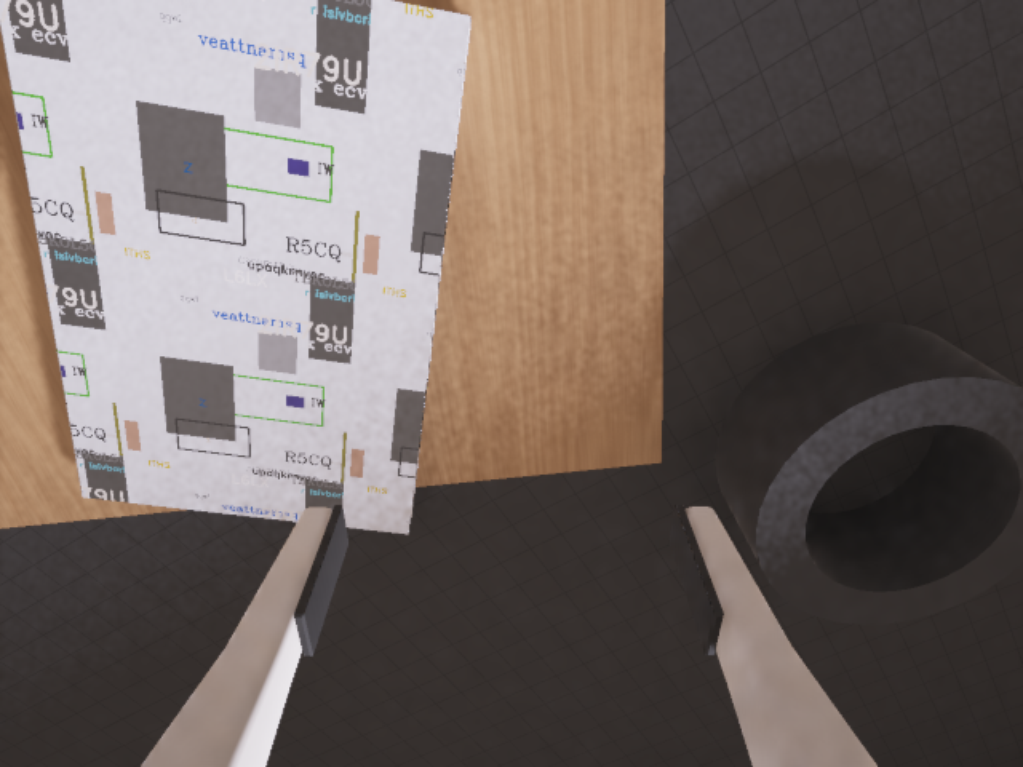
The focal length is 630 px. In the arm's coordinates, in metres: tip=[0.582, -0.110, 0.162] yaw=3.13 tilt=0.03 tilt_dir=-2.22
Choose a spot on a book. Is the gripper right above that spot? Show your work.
Book: pixel (242, 242)
Where the gripper would land: (502, 295)
Offset right in the image ≈ -0.087 m
Offset up in the image ≈ 0.024 m
Image right, in the arm's axes = (cos(yaw), sin(yaw)) = (cos(3.13), sin(3.13)) = (-1.000, 0.012)
Image up, in the arm's axes = (-sin(yaw), cos(yaw)) = (-0.012, -1.000)
Move = offset right * image right + offset up * image up = -0.087 * (-1.000, 0.012) + 0.024 * (-0.012, -1.000) = (0.087, -0.025) m
New position = tip + move = (0.582, -0.110) + (0.087, -0.025) = (0.669, -0.135) m
Distance to move = sqrt(0.087^2 + (-0.025)^2) = 0.091 m
Lined up (within 0.02 m)? 0.091 >= 0.02, so no
